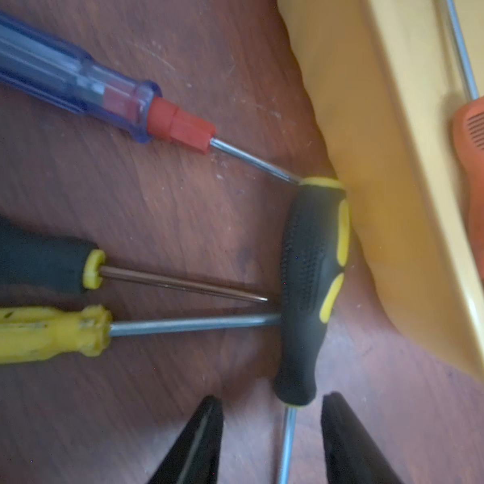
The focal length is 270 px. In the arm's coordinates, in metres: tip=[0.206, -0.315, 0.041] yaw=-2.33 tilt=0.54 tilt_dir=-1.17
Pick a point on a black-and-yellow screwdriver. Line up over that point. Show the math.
Black-and-yellow screwdriver: at (308, 284)
Where the gripper would land: (259, 369)
Error right in the picture ≈ 0.012 m
Error up in the picture ≈ 0.038 m
Picture right, in the arm's axes = (cos(yaw), sin(yaw)) = (cos(-2.33), sin(-2.33)) = (-0.688, -0.725)
Picture up, in the arm's axes = (-sin(yaw), cos(yaw)) = (0.725, -0.688)
Move = error right * picture right + error up * picture up = 0.012 * (-0.688, -0.725) + 0.038 * (0.725, -0.688) = (0.019, -0.035) m
Goal = tip + move = (0.206, -0.315) + (0.019, -0.035) = (0.225, -0.350) m
Distance to move = sqrt(0.019^2 + (-0.035)^2) = 0.040 m
Lined up already (within 0.02 m)? 0.040 >= 0.02, so no
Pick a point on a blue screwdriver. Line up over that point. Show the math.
Blue screwdriver: at (19, 54)
Where the gripper would land: (259, 369)
Error right in the picture ≈ -0.085 m
Error up in the picture ≈ 0.111 m
Picture right, in the arm's axes = (cos(yaw), sin(yaw)) = (cos(-2.33), sin(-2.33)) = (-0.688, -0.725)
Picture up, in the arm's axes = (-sin(yaw), cos(yaw)) = (0.725, -0.688)
Move = error right * picture right + error up * picture up = -0.085 * (-0.688, -0.725) + 0.111 * (0.725, -0.688) = (0.139, -0.015) m
Goal = tip + move = (0.206, -0.315) + (0.139, -0.015) = (0.345, -0.330) m
Distance to move = sqrt(0.139^2 + (-0.015)^2) = 0.140 m
Lined up already (within 0.02 m)? 0.140 >= 0.02, so no
